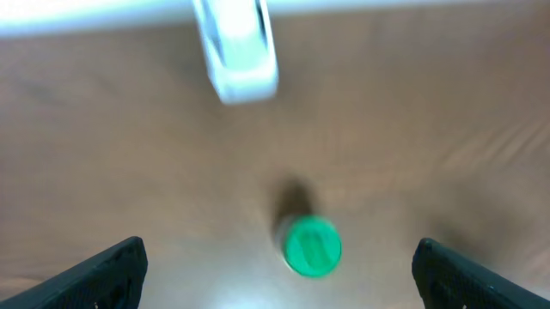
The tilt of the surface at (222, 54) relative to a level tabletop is 14°.
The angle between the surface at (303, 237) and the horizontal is 1°.
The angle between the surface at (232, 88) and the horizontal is 88°.
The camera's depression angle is 75°.
